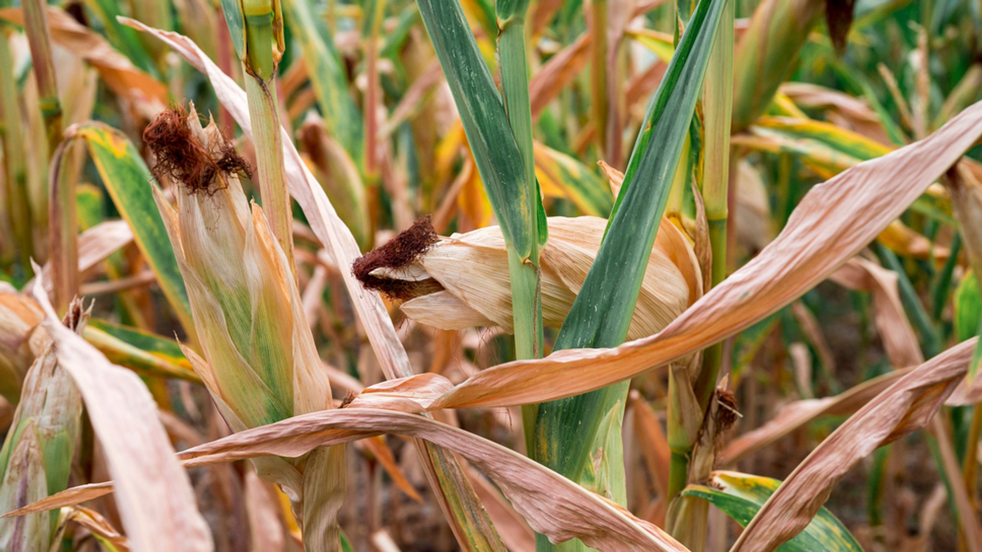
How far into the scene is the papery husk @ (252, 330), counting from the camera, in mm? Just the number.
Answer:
518
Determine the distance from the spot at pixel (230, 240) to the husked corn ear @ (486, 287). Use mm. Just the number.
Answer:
145
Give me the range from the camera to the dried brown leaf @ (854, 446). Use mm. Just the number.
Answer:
559
